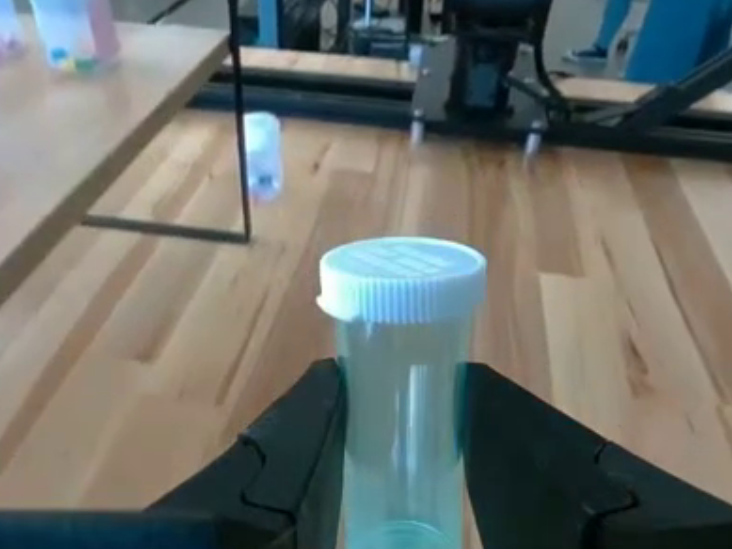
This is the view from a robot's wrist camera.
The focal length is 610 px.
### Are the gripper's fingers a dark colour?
Yes, the gripper's fingers are black.

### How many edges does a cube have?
A cube has twelve edges.

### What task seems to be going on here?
Gripping a capped container

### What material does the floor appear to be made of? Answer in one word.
Wood

### whats closer to the camera the white cap at column 403, row 284 or the spot at column 723, row 442
The white cap at column 403, row 284

### Which object lies further away from the lens, the spot at column 334, row 40 or the spot at column 303, row 384?
The spot at column 334, row 40

